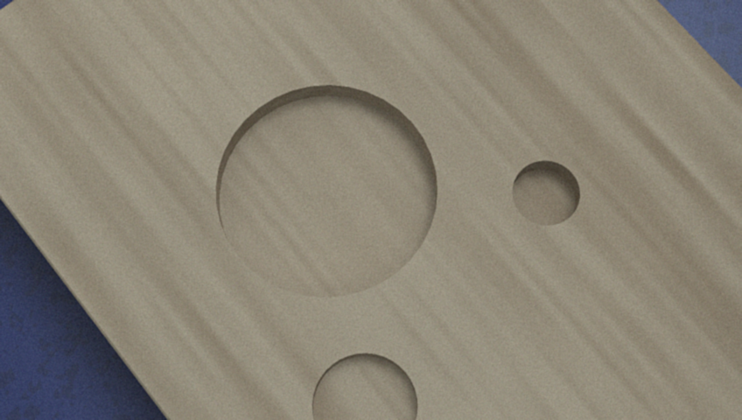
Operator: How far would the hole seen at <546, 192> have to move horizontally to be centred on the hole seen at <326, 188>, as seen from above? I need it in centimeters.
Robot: 5
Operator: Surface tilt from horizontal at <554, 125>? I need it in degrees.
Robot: 0
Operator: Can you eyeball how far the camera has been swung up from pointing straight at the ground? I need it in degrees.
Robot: 16
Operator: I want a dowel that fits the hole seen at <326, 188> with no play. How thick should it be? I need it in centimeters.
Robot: 5
